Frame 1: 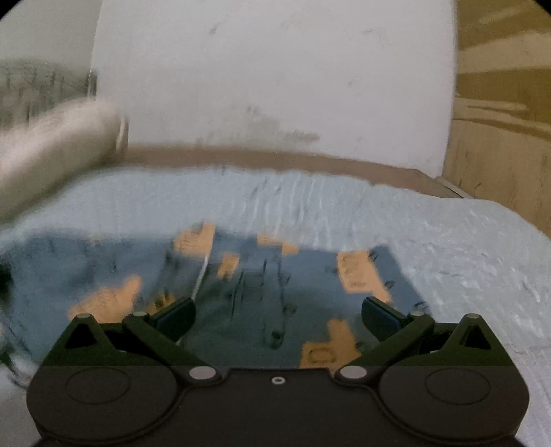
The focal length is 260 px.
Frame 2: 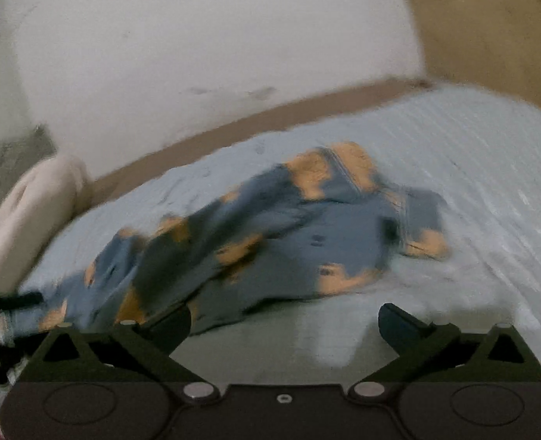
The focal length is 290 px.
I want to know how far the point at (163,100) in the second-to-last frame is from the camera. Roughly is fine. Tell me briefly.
127 centimetres.

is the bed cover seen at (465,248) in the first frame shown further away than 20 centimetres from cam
Yep.

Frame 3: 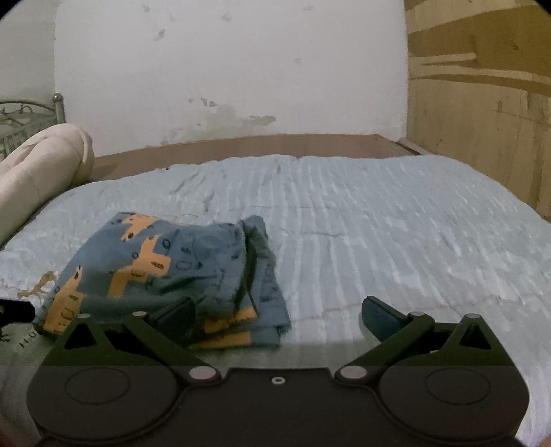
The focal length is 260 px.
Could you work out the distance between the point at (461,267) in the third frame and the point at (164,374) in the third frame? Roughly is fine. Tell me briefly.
Around 28 centimetres, point to point.

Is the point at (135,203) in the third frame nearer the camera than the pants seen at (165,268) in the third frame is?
Nope.

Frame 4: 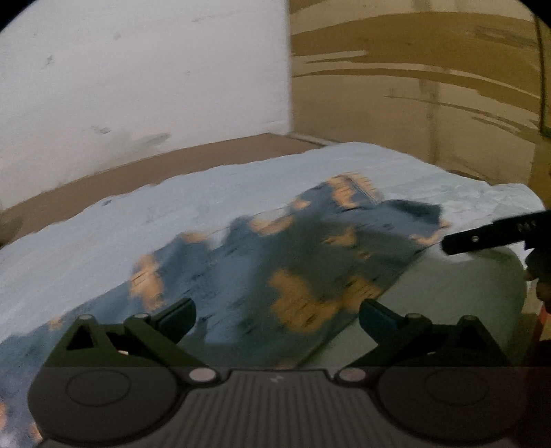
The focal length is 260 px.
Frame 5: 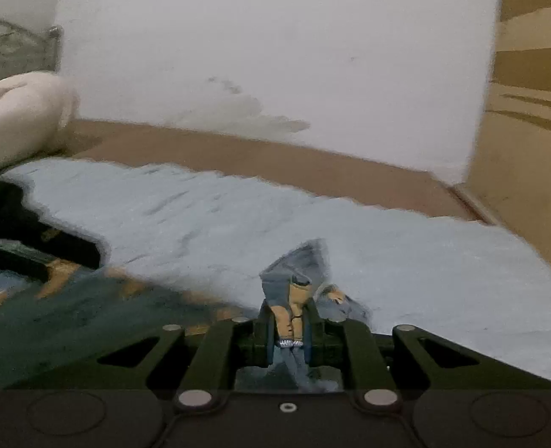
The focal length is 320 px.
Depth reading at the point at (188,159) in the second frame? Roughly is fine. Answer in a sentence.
It's roughly 102 centimetres from the lens.

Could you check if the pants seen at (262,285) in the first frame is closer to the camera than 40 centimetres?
Yep.

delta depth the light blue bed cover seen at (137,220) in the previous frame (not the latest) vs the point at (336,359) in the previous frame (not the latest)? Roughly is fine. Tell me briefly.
24 centimetres behind.

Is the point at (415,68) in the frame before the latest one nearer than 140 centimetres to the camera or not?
Yep.

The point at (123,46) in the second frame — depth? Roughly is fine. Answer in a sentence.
The depth is 123 centimetres.

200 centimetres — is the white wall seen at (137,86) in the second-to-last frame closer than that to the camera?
Yep.

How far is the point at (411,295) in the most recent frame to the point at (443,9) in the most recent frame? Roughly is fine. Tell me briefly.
Best guess: 132 centimetres.

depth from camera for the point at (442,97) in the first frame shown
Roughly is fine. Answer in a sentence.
That's 104 centimetres.

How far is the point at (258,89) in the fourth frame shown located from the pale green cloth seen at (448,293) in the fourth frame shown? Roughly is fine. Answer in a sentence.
My estimate is 145 centimetres.

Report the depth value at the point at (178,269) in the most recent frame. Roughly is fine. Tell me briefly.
About 33 centimetres.

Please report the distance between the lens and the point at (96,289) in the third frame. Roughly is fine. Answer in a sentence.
The point at (96,289) in the third frame sits about 18 centimetres away.

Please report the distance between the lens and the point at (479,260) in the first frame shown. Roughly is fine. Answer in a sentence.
It's roughly 27 centimetres from the lens.

